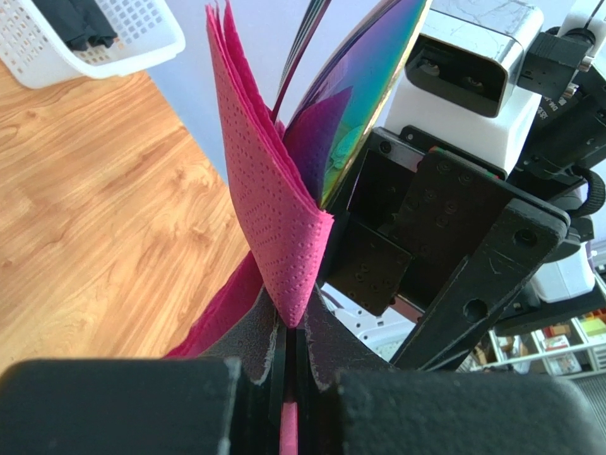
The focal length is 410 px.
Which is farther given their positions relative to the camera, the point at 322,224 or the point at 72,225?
the point at 72,225

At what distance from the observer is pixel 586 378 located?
12.950 feet

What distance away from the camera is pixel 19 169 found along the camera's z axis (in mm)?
413

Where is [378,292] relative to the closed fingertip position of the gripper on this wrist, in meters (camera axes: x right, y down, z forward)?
(0.043, 0.014, 0.067)

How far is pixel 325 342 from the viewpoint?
0.085 meters

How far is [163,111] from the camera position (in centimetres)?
67.6

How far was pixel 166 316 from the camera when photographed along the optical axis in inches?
20.25

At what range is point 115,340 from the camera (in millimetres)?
437

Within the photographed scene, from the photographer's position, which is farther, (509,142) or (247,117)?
(509,142)

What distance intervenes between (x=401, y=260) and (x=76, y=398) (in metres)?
0.181

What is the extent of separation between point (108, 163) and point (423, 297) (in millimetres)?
459

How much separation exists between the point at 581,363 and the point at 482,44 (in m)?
4.787

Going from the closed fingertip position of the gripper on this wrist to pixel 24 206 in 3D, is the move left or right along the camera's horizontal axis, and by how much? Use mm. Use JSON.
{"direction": "left", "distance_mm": 276}

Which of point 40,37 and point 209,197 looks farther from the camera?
point 209,197

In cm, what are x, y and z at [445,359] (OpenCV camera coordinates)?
(5.7, 5.3, 16.4)

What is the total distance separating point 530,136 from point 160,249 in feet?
1.521

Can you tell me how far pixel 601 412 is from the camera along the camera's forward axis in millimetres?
3744

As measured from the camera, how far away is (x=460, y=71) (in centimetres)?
14.8

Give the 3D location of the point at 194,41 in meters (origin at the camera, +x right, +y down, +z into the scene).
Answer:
(-0.177, -0.303, 0.663)

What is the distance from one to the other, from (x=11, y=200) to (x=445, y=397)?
1.542 feet

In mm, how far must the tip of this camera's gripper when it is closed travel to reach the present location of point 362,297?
85

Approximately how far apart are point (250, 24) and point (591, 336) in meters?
4.549

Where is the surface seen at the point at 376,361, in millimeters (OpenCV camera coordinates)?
(14, 25, 76)

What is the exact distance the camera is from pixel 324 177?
95 millimetres

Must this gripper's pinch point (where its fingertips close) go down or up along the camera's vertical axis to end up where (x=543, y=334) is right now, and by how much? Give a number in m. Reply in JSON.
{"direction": "down", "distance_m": 1.019}

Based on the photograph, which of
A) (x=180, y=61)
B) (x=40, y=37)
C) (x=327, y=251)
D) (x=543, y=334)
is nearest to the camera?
(x=327, y=251)

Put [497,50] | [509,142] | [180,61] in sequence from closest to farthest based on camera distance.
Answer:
[497,50] → [509,142] → [180,61]
